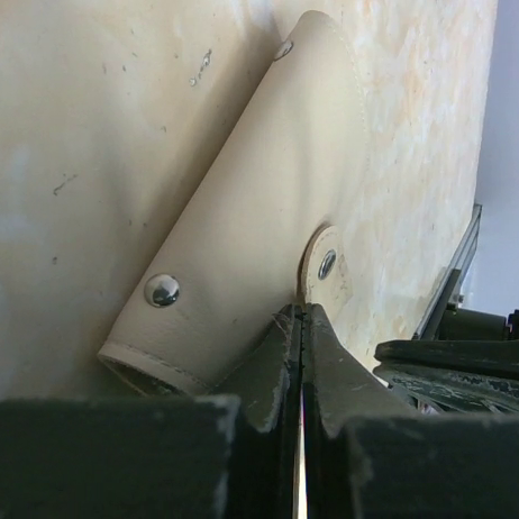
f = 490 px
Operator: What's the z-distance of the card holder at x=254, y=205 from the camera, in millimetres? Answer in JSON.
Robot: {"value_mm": 114}
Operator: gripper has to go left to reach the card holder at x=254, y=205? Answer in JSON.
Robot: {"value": true}
